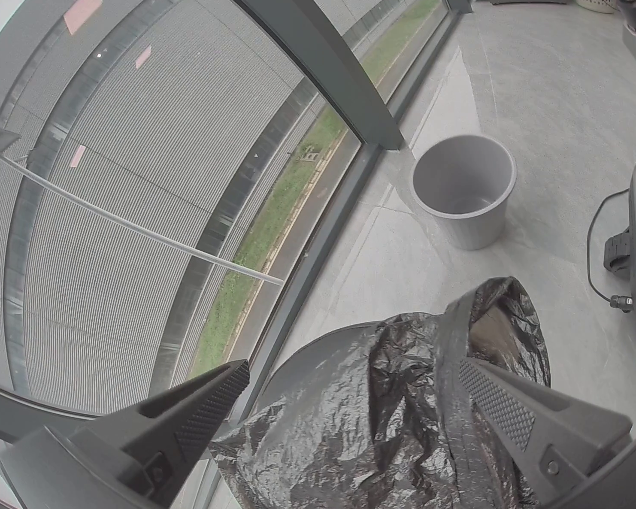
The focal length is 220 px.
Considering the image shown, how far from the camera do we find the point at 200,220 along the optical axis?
564 mm

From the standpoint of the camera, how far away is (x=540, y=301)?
0.36 meters

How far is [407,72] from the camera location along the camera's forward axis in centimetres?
87.1

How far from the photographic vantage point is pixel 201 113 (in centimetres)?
48.1

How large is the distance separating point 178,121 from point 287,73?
0.35 meters

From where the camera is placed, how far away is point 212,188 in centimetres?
56.0

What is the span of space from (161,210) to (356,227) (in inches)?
23.82

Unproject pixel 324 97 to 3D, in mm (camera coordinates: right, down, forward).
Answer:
(8, -537, 667)

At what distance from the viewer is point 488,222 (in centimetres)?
36.3

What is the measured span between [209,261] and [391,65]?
1.11 metres

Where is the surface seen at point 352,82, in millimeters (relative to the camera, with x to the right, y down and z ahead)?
(88, -521, 562)

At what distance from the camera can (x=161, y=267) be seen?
530mm

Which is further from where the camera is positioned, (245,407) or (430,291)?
(245,407)

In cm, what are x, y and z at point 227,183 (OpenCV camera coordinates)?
(-25.1, -19.1, 58.2)

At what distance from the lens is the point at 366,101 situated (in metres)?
0.61

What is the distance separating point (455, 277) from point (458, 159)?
30.4 cm

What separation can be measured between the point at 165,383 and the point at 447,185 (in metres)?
1.03

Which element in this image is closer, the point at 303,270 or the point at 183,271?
the point at 183,271

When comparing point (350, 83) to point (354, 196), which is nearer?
point (350, 83)

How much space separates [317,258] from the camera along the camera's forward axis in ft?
2.61

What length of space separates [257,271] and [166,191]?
0.36 meters
